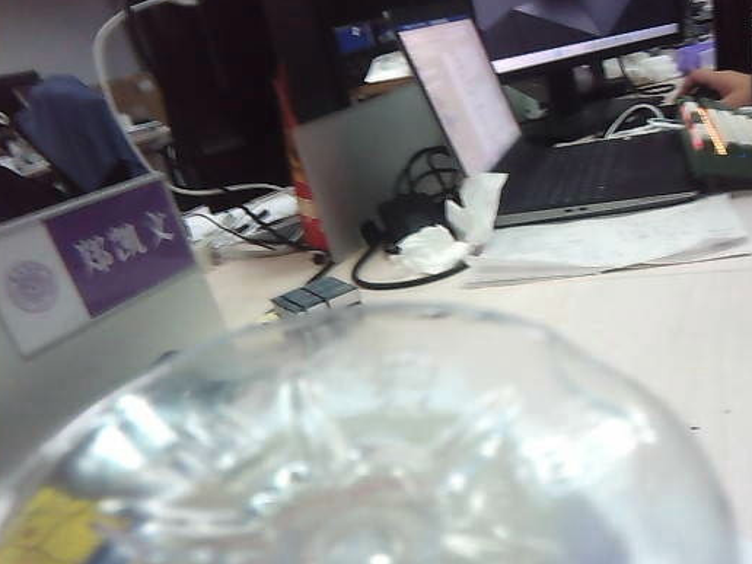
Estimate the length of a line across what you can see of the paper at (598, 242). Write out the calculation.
Real span ≈ 27.0 cm
Opposite edges: (468, 261), (742, 223)
Span in pixels = sqrt((742 - 468)^2 + (261 - 223)^2) = 277 px
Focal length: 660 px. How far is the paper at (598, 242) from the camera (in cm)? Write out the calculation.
Depth = focal length * real span / span in pixels = 660 * 27.0 / 277 = 64.3 cm
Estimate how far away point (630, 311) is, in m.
0.524
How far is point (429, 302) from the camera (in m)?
0.628
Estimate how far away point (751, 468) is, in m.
0.335
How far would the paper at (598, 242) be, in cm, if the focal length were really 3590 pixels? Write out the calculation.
Depth = focal length * real span / span in pixels = 3590 * 27.0 / 277 = 349.9 cm
